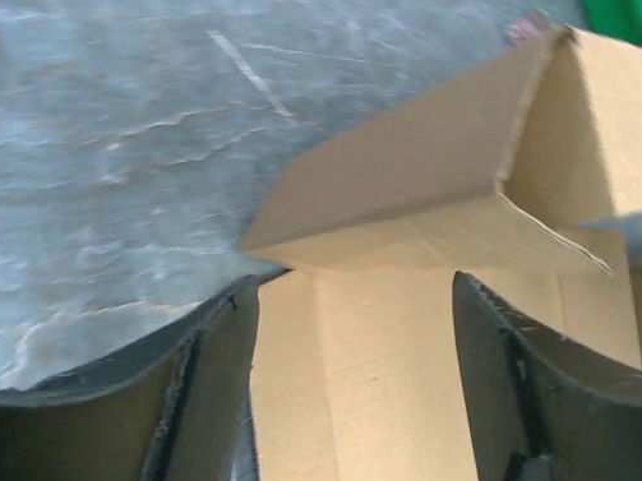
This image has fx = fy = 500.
**Question:** If I'm looking through this camera, how far away is the flat cardboard at (366, 402)?
**Answer:** Roughly 12.3 inches

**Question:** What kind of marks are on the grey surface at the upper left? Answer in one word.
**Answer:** Scratches

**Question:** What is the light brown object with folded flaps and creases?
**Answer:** It is a piece of cardboard that looks like a partly folded box.

**Question:** Can you measure the flat cardboard at (366, 402) to the point at (44, 322)?
**Answer:** Roughly 7.2 inches

**Question:** Pick the farther one: the point at (619, 315) or the point at (44, 322).
**Answer:** The point at (619, 315)

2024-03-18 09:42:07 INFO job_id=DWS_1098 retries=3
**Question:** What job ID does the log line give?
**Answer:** DWS_1098

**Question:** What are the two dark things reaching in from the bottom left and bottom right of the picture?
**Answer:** They are the fingers of the gripper.

**Question:** How far does the point at (361, 101) lie from the point of view of this shot?
**Answer:** Roughly 13.0 inches

